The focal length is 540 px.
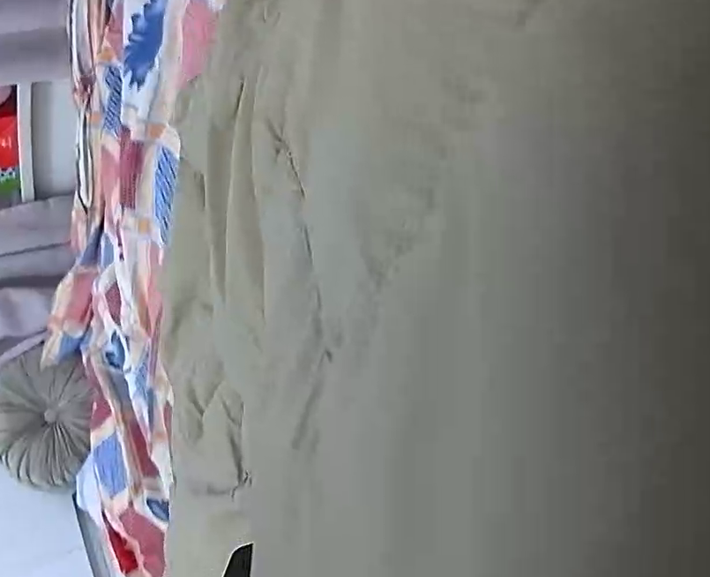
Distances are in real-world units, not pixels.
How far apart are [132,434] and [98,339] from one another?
0.708 ft

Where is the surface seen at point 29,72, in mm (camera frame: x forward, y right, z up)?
(852, -620, 438)

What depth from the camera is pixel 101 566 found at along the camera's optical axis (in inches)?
39.91

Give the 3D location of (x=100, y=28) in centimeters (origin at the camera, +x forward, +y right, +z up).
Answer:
(69.6, -38.4, 40.9)

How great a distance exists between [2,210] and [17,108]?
256mm

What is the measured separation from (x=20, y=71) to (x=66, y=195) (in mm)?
444

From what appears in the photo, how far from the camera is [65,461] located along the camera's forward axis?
107.1cm

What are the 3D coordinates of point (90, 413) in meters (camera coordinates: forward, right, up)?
(1.121, -0.613, -0.269)

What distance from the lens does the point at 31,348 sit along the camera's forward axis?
1.134 metres

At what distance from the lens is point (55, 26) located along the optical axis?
0.809m

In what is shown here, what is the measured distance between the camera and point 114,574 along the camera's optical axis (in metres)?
0.932

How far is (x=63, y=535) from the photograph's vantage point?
104.4 cm

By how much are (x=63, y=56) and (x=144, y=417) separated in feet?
2.312

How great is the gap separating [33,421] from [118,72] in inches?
33.97

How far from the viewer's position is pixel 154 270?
0.623m

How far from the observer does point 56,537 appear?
103.7 cm

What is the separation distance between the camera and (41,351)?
1.132 m
